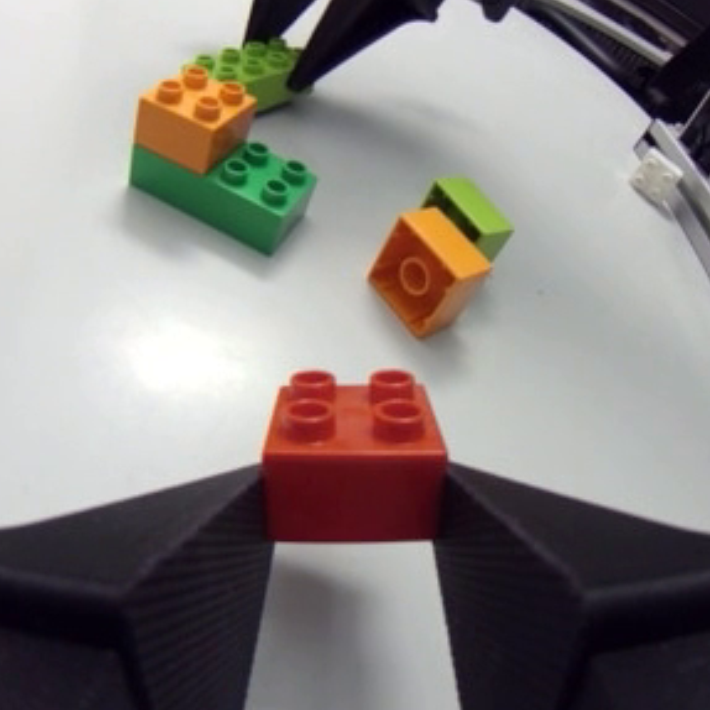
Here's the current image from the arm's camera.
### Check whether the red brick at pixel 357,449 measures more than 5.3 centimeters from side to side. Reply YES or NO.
NO

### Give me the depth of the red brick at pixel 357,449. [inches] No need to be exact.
about 4 inches

